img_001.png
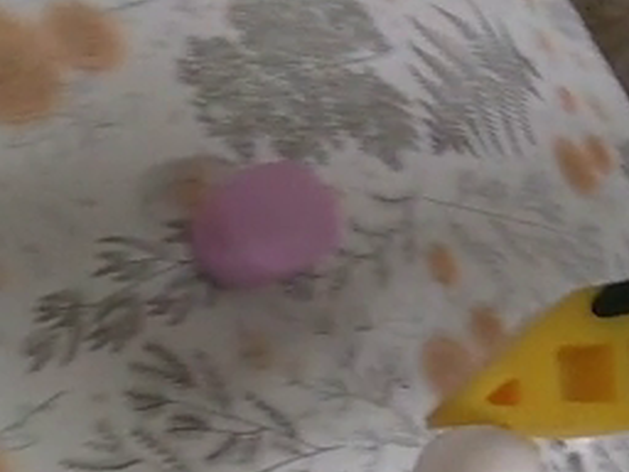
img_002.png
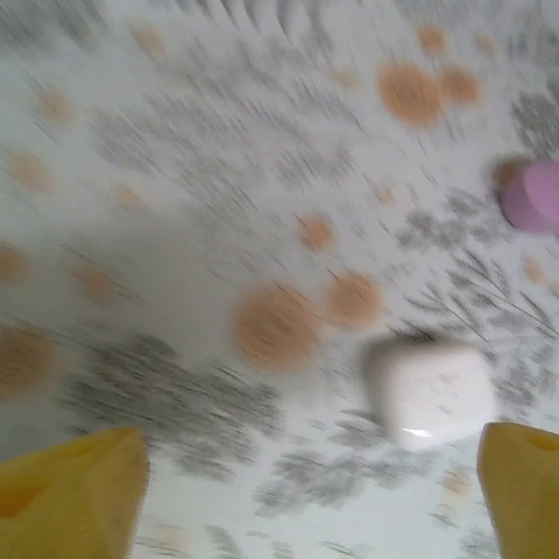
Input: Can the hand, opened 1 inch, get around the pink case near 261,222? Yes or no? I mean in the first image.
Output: no
